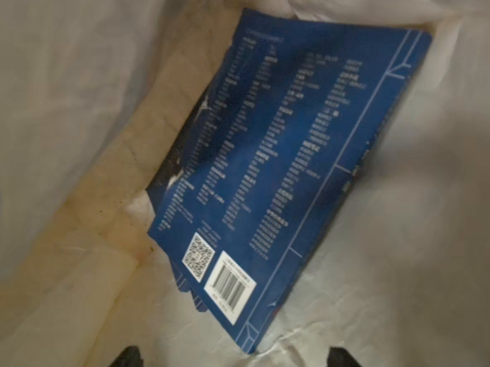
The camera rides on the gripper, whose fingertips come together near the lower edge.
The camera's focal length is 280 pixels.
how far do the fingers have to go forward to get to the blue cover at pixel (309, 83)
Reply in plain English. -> Roughly 11.7cm.
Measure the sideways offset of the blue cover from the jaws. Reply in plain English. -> Around 4.3cm right.
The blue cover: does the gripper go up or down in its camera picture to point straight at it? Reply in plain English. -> Up.
